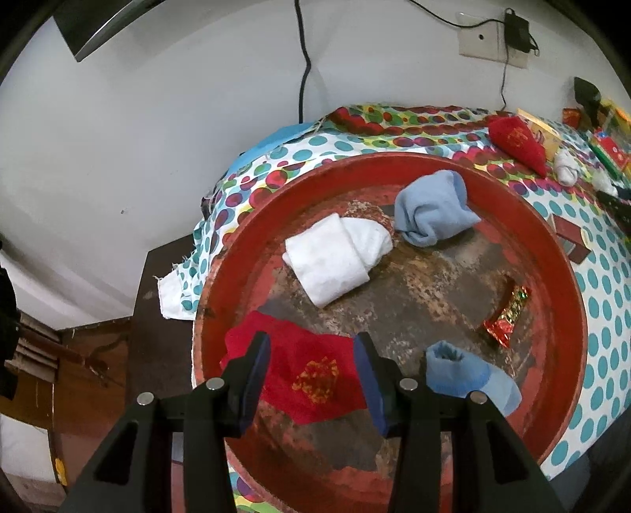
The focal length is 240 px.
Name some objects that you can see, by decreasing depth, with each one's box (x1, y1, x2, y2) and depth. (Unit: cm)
- blue cloth: [225, 122, 315, 176], 29.3 cm
- round red tray: [193, 152, 587, 513], 18.3 cm
- white folded cloth: [282, 213, 392, 308], 17.7 cm
- white sock: [341, 217, 393, 271], 17.6 cm
- blue cloth: [394, 170, 481, 247], 16.4 cm
- red cloth: [220, 311, 366, 424], 13.7 cm
- red candy wrapper: [483, 277, 530, 348], 13.5 cm
- blue cloth: [426, 341, 522, 416], 10.2 cm

